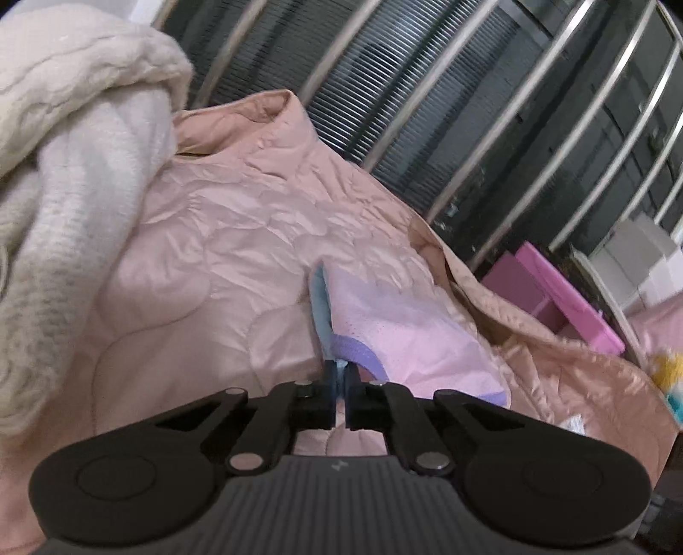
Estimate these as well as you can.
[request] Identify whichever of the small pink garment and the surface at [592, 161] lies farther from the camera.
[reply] The surface at [592, 161]
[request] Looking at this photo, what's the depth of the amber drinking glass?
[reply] I can't answer that: there isn't an amber drinking glass in the photo.
